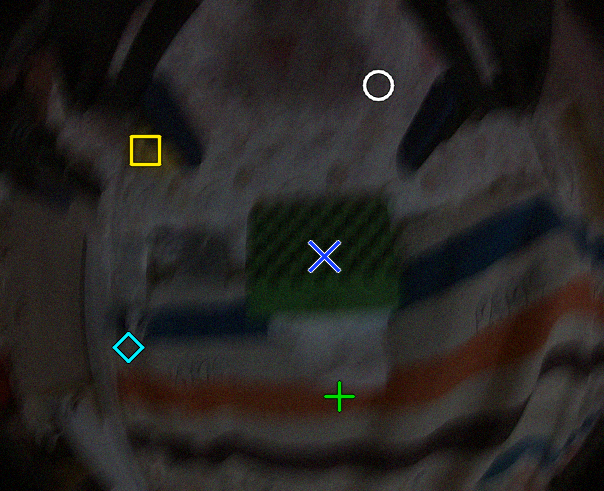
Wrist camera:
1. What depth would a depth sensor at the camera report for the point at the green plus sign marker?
0.294 metres
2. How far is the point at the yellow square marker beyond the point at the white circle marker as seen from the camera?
0.055 metres
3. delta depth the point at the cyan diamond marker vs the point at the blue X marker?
0.064 metres
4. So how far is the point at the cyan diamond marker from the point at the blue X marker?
0.416 metres
